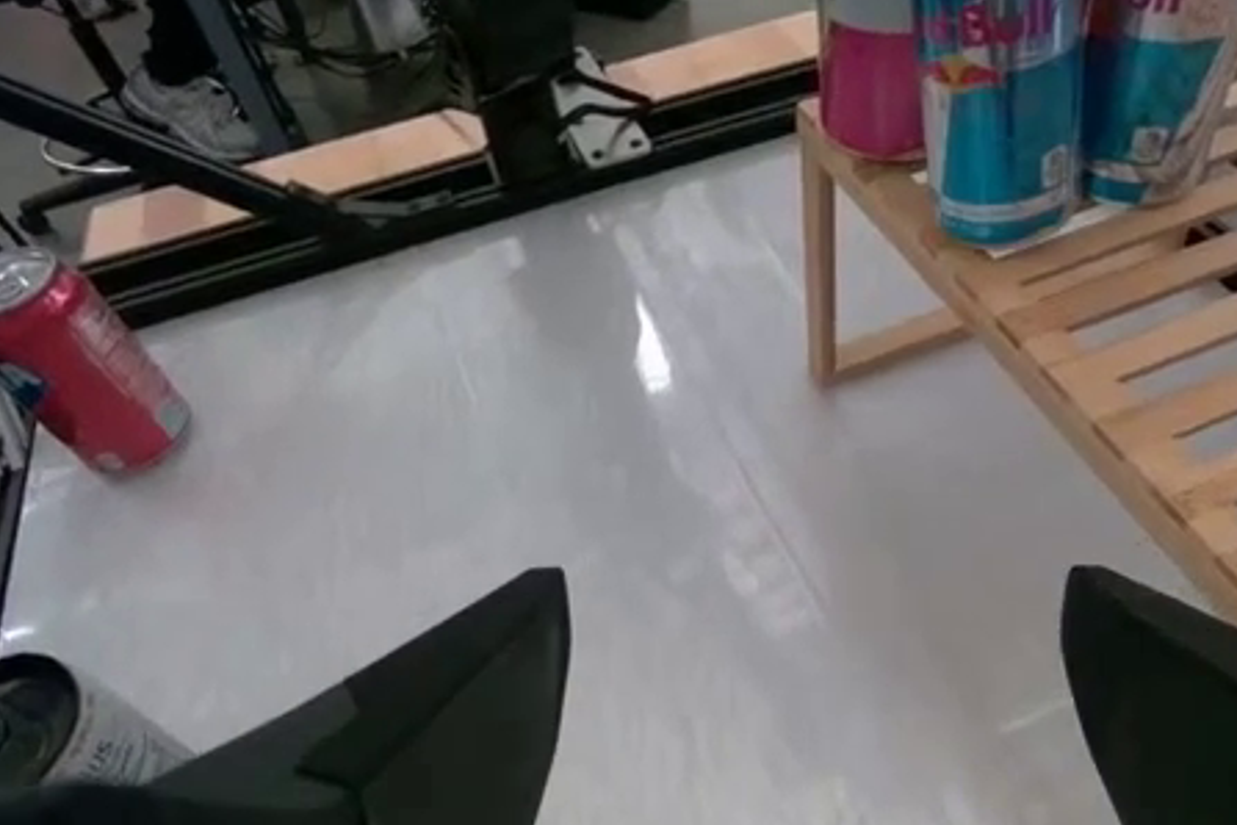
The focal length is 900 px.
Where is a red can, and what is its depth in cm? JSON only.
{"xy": [37, 325], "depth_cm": 44.3}
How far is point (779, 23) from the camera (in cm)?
81.8
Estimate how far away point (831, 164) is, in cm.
38.8
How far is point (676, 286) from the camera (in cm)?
59.5
